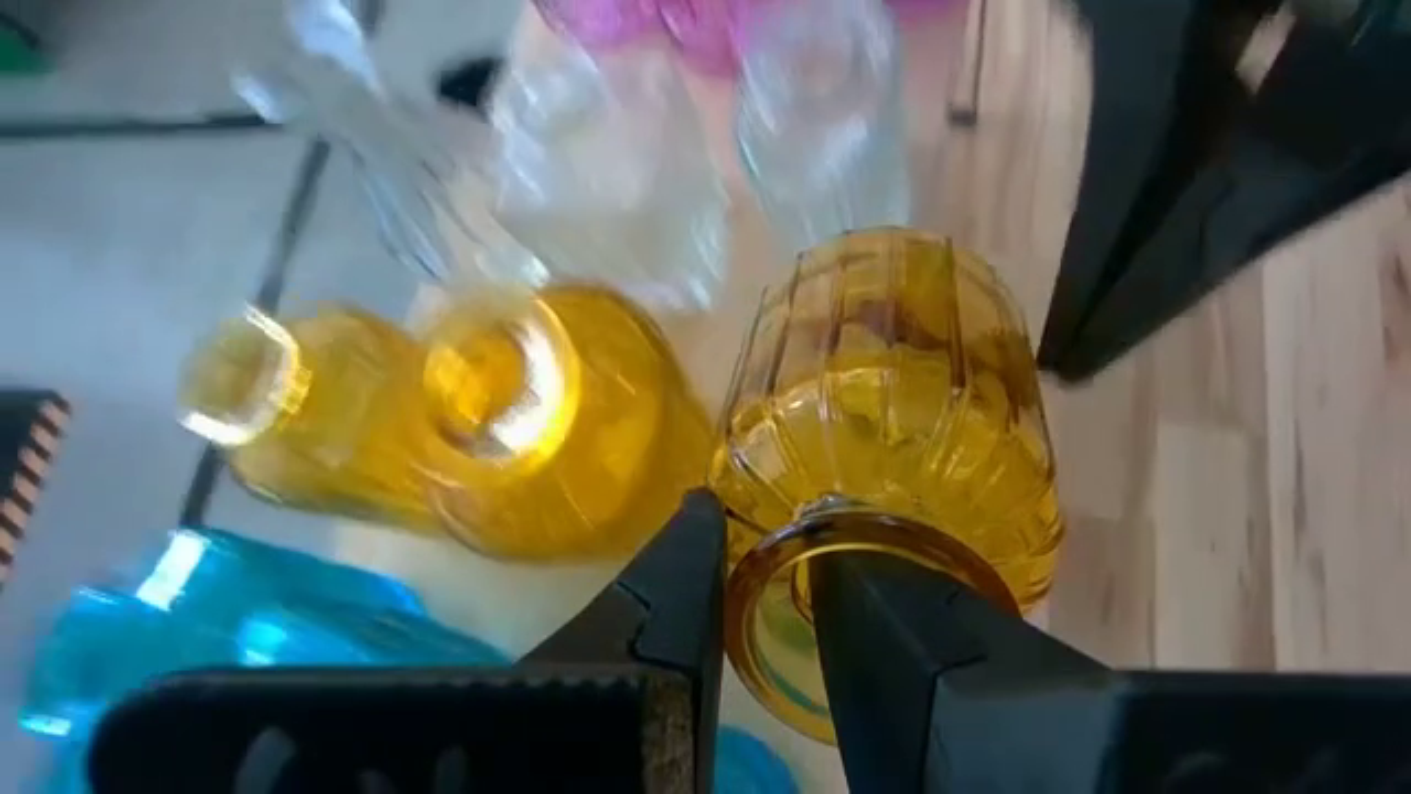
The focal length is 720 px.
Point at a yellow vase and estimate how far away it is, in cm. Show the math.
Location: (885, 455)
Opposite edges: (721, 497), (1052, 465)
Size in pixels = sqrt((1052 - 721)^2 + (497 - 465)^2) = 333 px
Actual size ≈ 4.9 cm
Distance = focal length * actual size / size in pixels = 720 * 4.9 / 333 = 10.6 cm
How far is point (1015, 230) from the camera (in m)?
0.39
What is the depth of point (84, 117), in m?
2.20
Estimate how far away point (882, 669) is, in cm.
7.2
